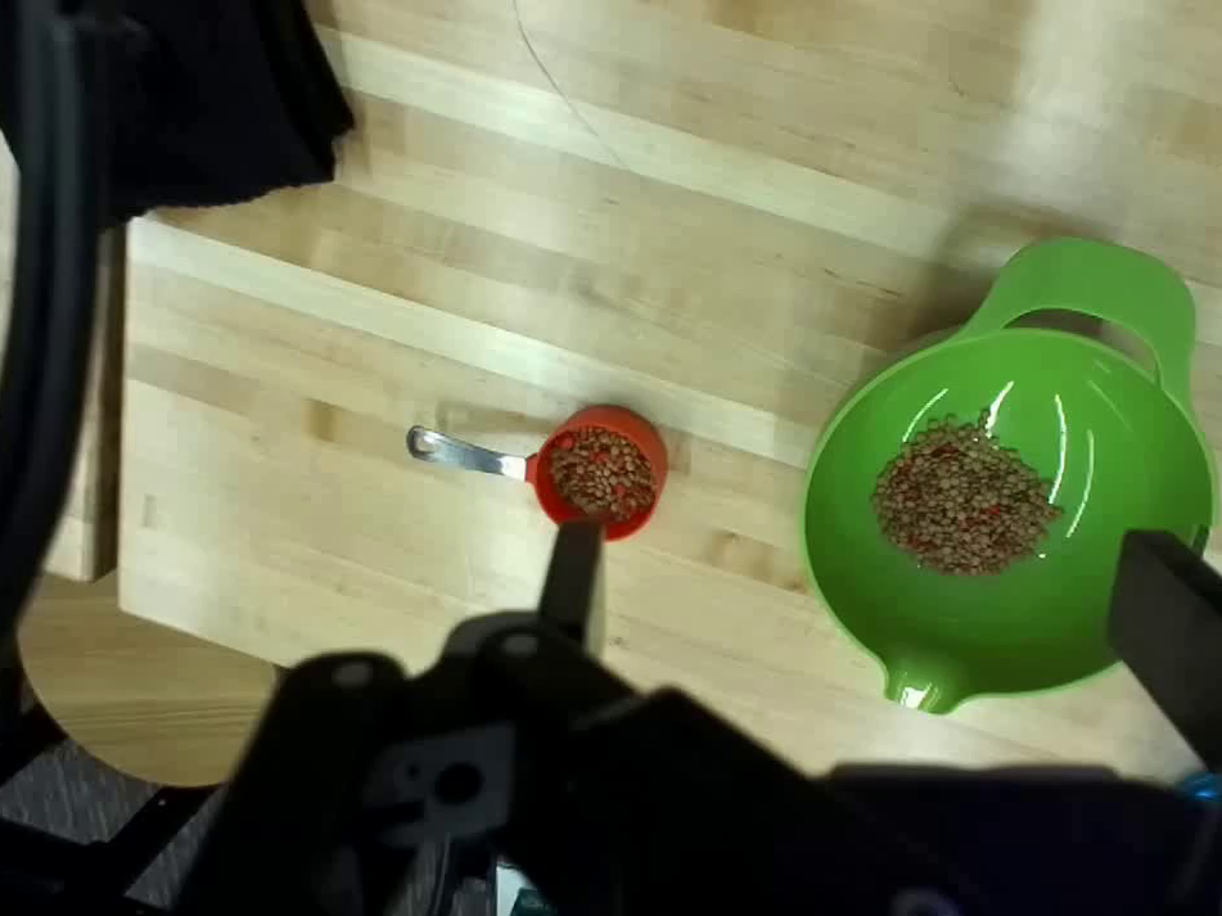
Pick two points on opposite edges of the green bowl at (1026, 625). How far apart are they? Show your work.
Physical size ≈ 20.2 cm
Edges: (854, 638), (1192, 349)
Size in the image = √((1192 - 854)² + (638 - 349)²) = 445 px
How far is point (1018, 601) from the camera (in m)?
0.51
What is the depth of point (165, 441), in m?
0.60
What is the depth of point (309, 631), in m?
0.64
